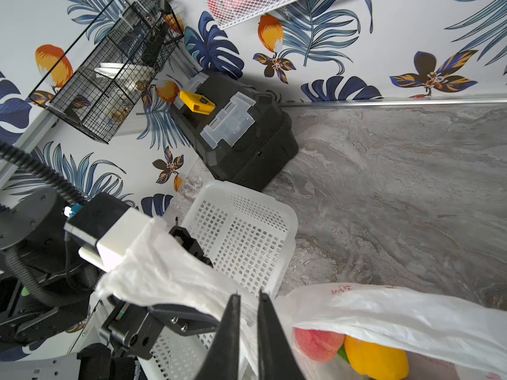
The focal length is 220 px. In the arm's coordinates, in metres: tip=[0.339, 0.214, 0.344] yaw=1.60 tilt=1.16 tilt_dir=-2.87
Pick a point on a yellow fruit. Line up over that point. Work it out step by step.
Yellow fruit: pixel (380, 361)
Spot straight below the gripper: (357, 341)
Gap right in the image ≈ 0.028 m
Gap up in the image ≈ -0.021 m
Image right, in the arm's axes = (cos(yaw), sin(yaw)) = (cos(1.60), sin(1.60)) = (-0.029, 1.000)
Image up, in the arm's axes = (-sin(yaw), cos(yaw)) = (-1.000, -0.029)
Move = gap right × image right + gap up × image up = 0.028 × (-0.029, 1.000) + (-0.021) × (-1.000, -0.029) = (0.020, 0.029) m
New position = tip + move = (0.339, 0.214) + (0.020, 0.029) = (0.359, 0.243) m
Distance to move = √(0.020² + 0.029²) = 0.035 m
Lined up already (within 0.02 m)? 0.035 ≥ 0.02, so no
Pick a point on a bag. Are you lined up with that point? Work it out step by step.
Bag: pixel (461, 340)
Spot straight below the gripper: (357, 341)
Gap right in the image ≈ 0.095 m
Gap up in the image ≈ -0.007 m
Image right, in the arm's axes = (cos(yaw), sin(yaw)) = (cos(1.60), sin(1.60)) = (-0.029, 1.000)
Image up, in the arm's axes = (-sin(yaw), cos(yaw)) = (-1.000, -0.029)
Move = gap right × image right + gap up × image up = 0.095 × (-0.029, 1.000) + (-0.007) × (-1.000, -0.029) = (0.004, 0.095) m
New position = tip + move = (0.339, 0.214) + (0.004, 0.095) = (0.343, 0.309) m
Distance to move = √(0.004² + 0.095²) = 0.095 m
Lined up (within 0.02 m)? 0.095 ≥ 0.02, so no
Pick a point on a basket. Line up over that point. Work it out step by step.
Basket: pixel (244, 227)
Spot straight below the gripper: (357, 341)
Gap right in the image ≈ -0.205 m
Gap up in the image ≈ 0.221 m
Image right, in the arm's axes = (cos(yaw), sin(yaw)) = (cos(1.60), sin(1.60)) = (-0.029, 1.000)
Image up, in the arm's axes = (-sin(yaw), cos(yaw)) = (-1.000, -0.029)
Move = gap right × image right + gap up × image up = -0.205 × (-0.029, 1.000) + 0.221 × (-1.000, -0.029) = (-0.215, -0.211) m
New position = tip + move = (0.339, 0.214) + (-0.215, -0.211) = (0.124, 0.003) m
Distance to move = √((-0.215)² + (-0.211)²) = 0.301 m
Lined up already (within 0.02 m)? 0.301 ≥ 0.02, so no
